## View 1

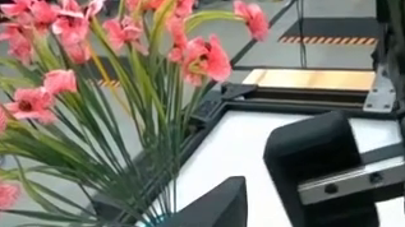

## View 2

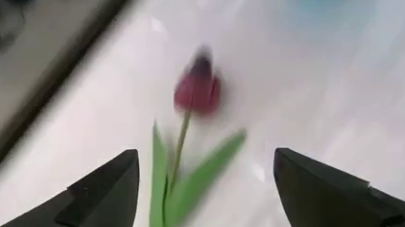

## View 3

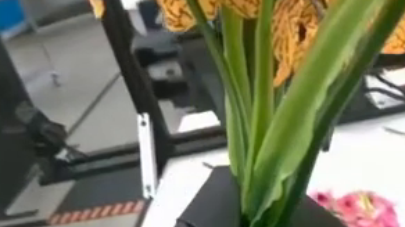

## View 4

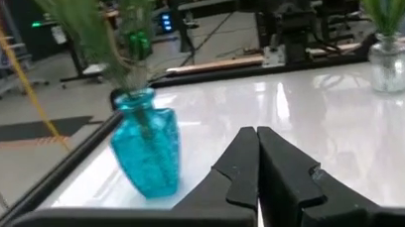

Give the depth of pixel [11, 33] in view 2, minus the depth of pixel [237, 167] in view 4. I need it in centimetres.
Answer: 191.4cm
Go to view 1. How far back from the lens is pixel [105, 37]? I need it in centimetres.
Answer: Approximately 32.4cm
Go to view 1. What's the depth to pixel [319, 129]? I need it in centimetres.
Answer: Approximately 16.9cm
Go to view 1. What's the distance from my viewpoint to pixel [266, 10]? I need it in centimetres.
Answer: Approximately 389.2cm
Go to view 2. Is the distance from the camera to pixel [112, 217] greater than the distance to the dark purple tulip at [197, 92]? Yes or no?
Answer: No
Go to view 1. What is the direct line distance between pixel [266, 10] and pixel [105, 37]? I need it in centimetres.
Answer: Approximately 374.4cm
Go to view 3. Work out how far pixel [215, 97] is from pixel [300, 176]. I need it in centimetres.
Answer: Approximately 20.7cm
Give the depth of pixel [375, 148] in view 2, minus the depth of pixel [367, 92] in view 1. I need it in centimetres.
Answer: -54.2cm
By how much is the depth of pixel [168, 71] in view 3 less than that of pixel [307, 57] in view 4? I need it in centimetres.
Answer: 37.6cm
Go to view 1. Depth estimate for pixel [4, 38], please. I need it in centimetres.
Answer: Approximately 39.7cm
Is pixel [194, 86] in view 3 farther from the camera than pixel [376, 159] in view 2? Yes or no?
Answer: Yes
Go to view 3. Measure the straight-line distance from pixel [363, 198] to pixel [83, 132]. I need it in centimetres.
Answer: Approximately 311.6cm
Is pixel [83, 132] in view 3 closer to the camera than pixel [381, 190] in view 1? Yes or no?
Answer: No
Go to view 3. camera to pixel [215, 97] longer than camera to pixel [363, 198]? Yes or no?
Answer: No
